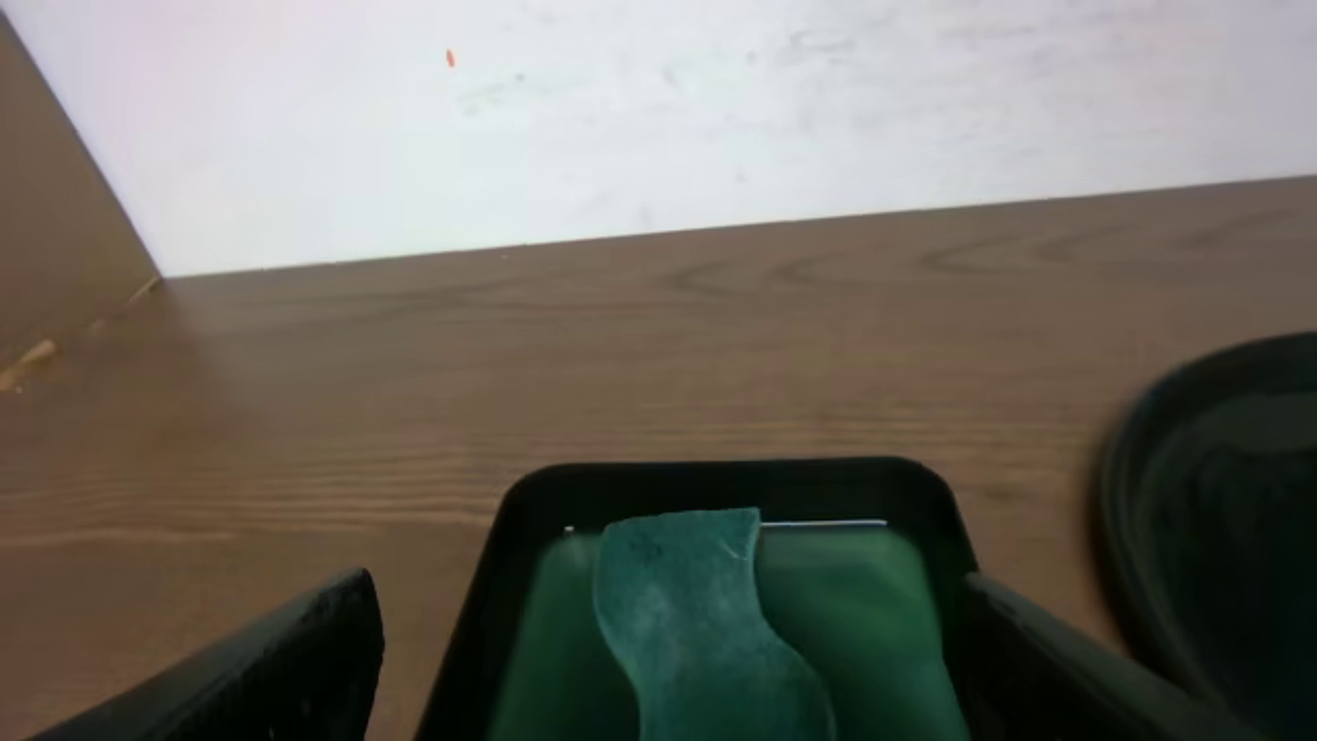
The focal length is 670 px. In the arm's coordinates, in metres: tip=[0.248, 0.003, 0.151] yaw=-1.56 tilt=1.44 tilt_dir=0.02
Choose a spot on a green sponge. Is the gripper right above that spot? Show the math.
Green sponge: pixel (725, 682)
Going straight down, the gripper lands: below the picture
Error right in the picture ≈ 0.009 m
Error up in the picture ≈ 0.068 m
Picture right, in the arm's axes = (cos(yaw), sin(yaw)) = (cos(-1.56), sin(-1.56)) = (0.011, -1.000)
Picture up, in the arm's axes = (-sin(yaw), cos(yaw)) = (1.000, 0.011)
Move = error right · picture right + error up · picture up = 0.009 · (0.011, -1.000) + 0.068 · (1.000, 0.011) = (0.068, -0.008) m
Target = tip + move = (0.248, 0.003) + (0.068, -0.008) = (0.316, -0.005) m
Length of the move = √(0.068² + (-0.008)²) = 0.068 m
Lined up (within 0.02 m)? 0.068 ≥ 0.02, so no
